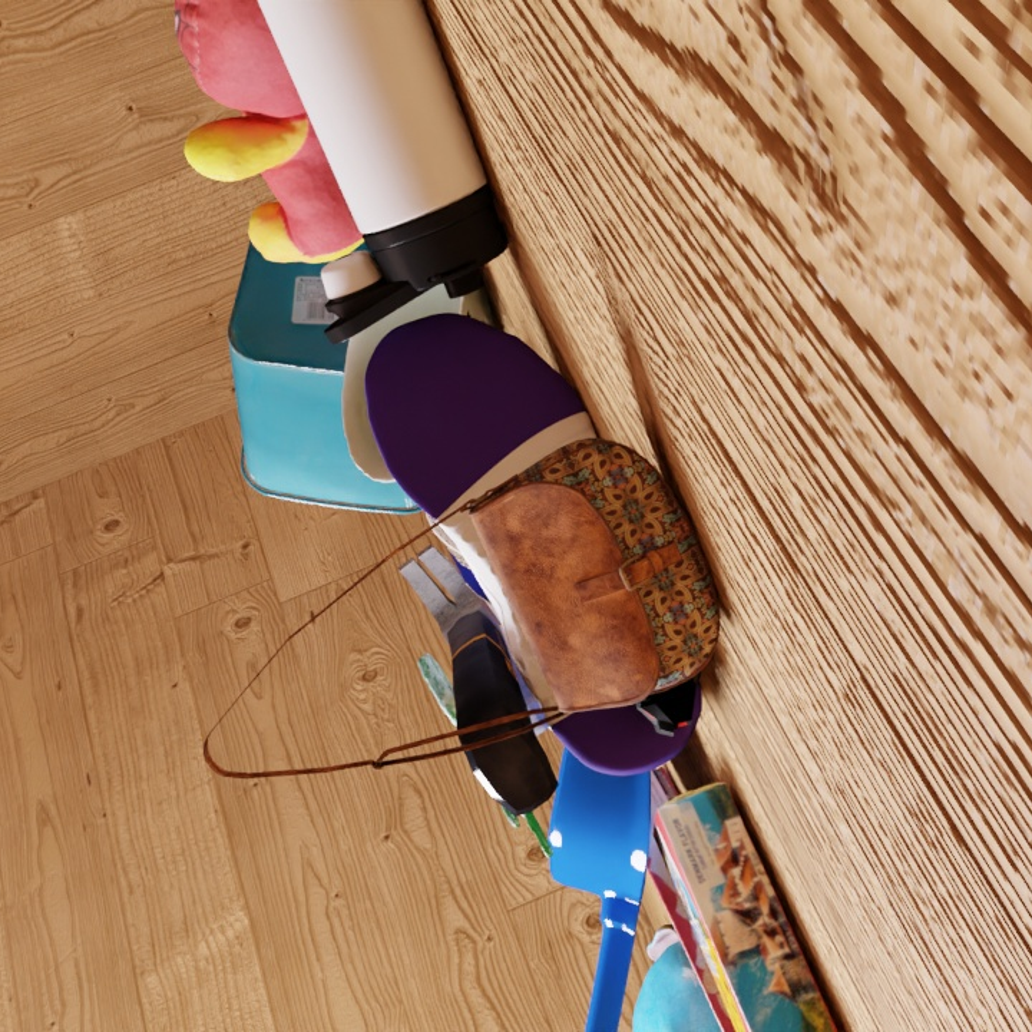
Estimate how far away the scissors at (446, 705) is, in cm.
67.4
